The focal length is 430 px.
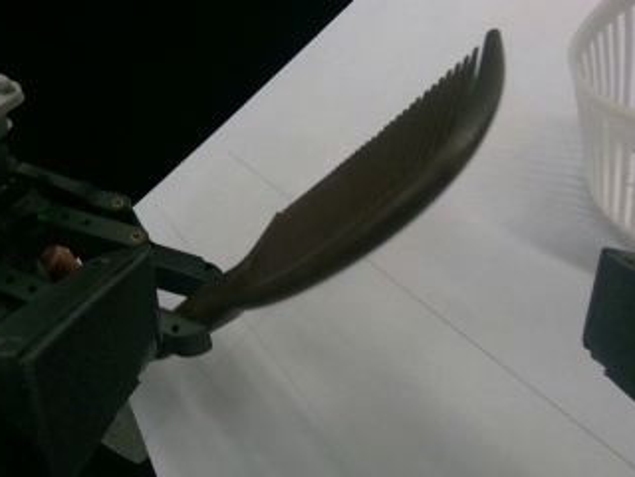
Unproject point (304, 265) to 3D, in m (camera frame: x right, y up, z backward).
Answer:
(-0.003, -0.006, -0.105)

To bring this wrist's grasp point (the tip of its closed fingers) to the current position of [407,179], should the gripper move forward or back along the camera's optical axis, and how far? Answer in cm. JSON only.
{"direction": "back", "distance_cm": 2.9}

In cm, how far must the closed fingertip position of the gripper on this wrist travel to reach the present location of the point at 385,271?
18.0

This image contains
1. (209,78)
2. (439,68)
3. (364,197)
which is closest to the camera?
(364,197)

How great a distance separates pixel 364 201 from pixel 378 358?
183 mm

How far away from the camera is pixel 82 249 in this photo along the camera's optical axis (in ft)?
0.646

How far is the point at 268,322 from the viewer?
31.1 centimetres

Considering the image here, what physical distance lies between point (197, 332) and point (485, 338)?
15.5cm

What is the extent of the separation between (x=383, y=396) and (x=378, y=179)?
0.180m

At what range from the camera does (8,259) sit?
0.185m

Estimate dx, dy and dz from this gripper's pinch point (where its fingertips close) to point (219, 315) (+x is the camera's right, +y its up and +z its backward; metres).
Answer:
(-0.048, -0.022, -0.048)

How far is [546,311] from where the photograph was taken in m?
0.227

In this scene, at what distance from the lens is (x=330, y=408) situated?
0.837 ft

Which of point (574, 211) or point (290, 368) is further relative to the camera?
point (290, 368)

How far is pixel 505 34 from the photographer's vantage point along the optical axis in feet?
1.179

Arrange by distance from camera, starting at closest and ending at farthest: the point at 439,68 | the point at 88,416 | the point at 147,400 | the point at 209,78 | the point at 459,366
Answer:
the point at 88,416 → the point at 459,366 → the point at 147,400 → the point at 439,68 → the point at 209,78

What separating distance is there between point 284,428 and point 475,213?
18.1cm

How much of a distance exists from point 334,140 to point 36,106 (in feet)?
2.717

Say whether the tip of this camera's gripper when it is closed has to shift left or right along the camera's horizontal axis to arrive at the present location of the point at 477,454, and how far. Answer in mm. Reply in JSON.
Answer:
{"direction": "right", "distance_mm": 66}

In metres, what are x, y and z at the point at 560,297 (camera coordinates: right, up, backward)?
(0.131, -0.031, -0.227)

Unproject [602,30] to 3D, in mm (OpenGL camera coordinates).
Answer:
(140, 102, -206)

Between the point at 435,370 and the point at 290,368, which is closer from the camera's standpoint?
the point at 435,370

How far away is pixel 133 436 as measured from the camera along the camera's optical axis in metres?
0.312

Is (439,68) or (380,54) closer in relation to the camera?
(439,68)

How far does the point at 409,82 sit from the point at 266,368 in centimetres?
27.2

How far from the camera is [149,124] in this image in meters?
1.065

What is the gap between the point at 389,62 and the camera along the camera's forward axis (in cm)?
41.4
